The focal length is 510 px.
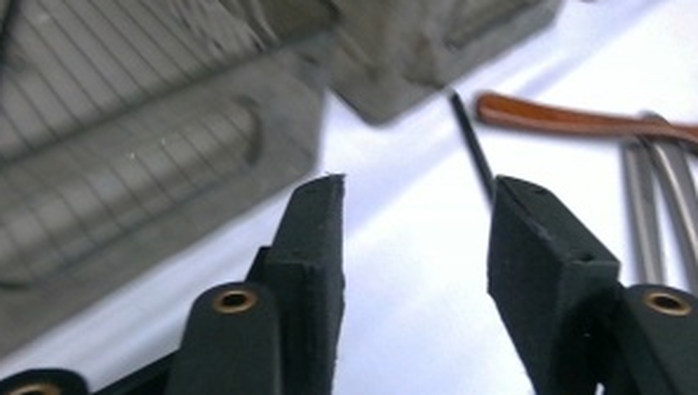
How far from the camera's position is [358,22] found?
20.3 centimetres

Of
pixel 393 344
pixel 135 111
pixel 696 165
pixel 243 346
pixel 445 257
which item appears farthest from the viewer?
pixel 696 165

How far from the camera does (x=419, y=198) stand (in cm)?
21.9

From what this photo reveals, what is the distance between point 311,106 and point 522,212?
11.1 centimetres

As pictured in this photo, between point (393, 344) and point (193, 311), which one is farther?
point (393, 344)

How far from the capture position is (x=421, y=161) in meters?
0.230

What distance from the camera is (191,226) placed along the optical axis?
0.186 metres

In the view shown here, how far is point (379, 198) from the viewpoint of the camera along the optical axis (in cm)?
21.7

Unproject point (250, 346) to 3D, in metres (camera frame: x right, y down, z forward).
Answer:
(-0.012, 0.018, 0.061)

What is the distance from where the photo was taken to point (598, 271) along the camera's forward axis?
0.236ft

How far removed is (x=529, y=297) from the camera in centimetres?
8.4

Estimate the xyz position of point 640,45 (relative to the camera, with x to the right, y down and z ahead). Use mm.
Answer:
(175, -91, 295)

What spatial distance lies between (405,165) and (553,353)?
15.6cm

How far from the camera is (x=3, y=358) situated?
0.166 meters

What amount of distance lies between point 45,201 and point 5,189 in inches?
0.59

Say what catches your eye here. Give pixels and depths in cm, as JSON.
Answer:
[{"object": "table chopstick", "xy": [471, 144], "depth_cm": 23.7}]

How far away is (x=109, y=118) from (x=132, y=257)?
62 mm
